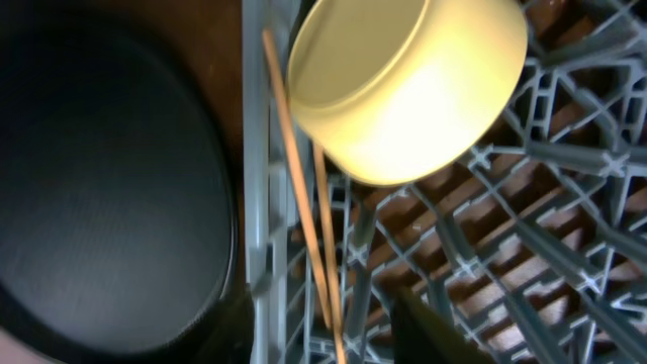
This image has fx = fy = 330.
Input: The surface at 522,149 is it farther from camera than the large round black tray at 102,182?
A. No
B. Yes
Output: A
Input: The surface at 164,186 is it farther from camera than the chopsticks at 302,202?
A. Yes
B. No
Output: A
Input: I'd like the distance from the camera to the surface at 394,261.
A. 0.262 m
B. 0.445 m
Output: A
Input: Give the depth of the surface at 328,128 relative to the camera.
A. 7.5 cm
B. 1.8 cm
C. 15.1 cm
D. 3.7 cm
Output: C
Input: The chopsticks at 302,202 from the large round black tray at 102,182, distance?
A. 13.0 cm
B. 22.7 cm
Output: B
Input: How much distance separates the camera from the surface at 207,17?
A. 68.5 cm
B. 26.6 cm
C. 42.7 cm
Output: B
